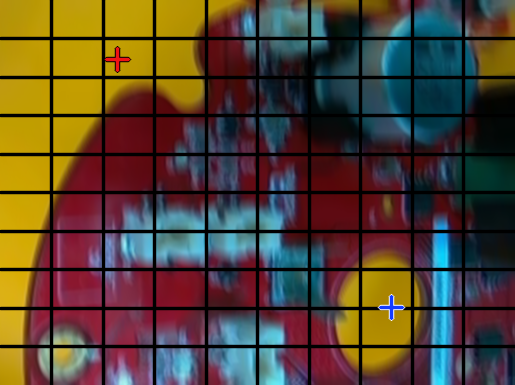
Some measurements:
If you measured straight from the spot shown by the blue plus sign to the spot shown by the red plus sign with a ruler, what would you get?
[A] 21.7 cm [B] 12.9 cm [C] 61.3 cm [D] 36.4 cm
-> B
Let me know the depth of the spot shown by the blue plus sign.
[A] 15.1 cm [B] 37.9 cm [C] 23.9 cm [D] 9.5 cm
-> C
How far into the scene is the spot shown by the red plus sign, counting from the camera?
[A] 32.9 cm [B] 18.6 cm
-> B
